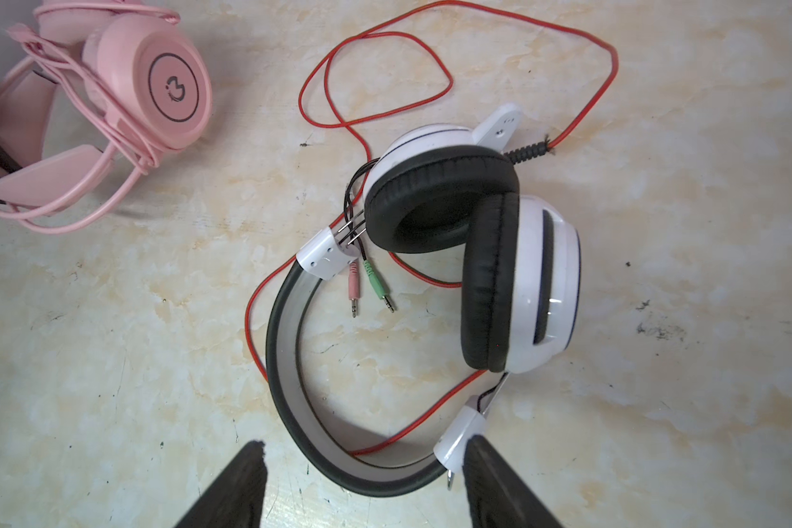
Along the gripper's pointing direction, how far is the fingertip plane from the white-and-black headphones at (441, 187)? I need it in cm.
12 centimetres
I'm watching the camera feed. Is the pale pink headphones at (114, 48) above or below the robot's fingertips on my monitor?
above
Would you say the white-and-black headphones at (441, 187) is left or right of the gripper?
right
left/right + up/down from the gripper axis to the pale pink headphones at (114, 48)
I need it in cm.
left 23 centimetres, then up 13 centimetres
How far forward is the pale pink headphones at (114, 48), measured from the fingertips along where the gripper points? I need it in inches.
12 inches
